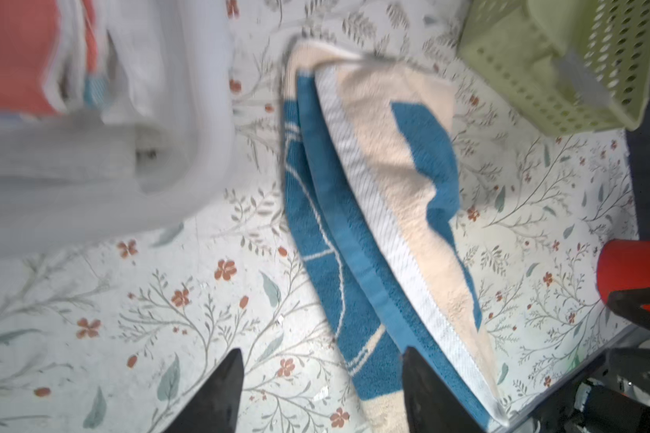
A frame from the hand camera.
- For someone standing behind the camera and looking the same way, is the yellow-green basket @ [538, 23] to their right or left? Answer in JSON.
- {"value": "right"}
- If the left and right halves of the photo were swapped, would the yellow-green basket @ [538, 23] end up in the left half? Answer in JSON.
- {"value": "yes"}
